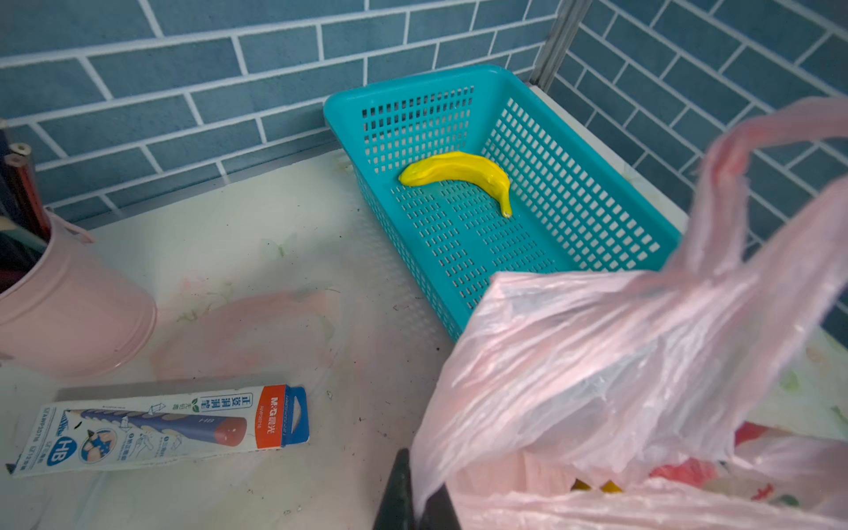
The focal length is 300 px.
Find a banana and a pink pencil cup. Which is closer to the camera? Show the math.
Banana: pixel (452, 166), depth ≈ 41.1 cm
Pink pencil cup: pixel (77, 317), depth ≈ 21.5 cm
Depths: 21.5 < 41.1
Closer to the camera: pink pencil cup
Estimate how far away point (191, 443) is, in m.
0.237
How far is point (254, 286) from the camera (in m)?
0.321
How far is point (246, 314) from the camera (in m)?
0.306
